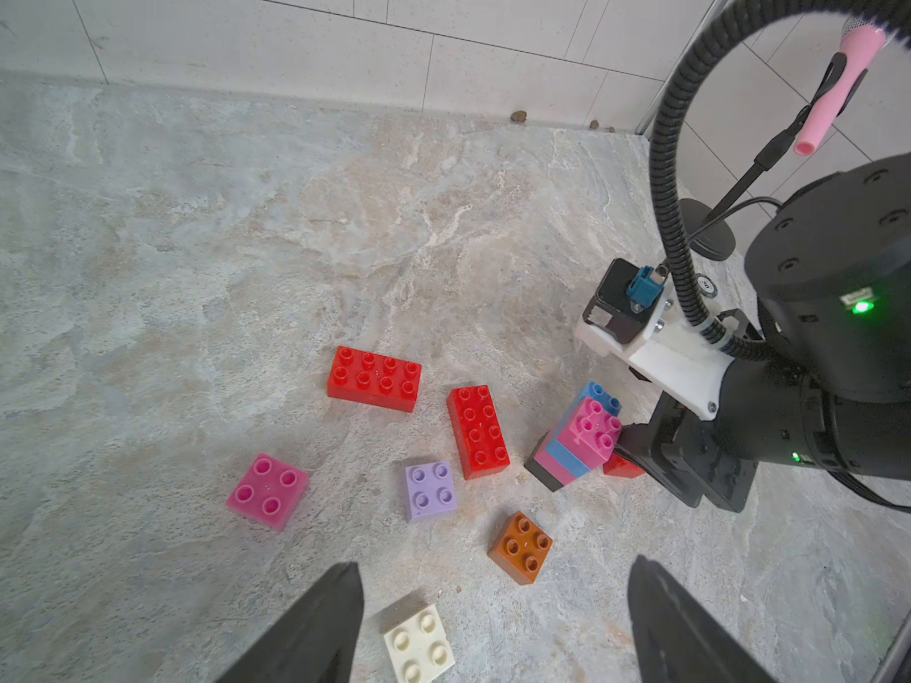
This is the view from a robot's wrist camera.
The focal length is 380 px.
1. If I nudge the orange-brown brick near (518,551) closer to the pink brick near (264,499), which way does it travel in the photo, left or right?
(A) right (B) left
B
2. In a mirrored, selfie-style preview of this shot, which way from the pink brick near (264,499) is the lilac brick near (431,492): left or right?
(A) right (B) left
B
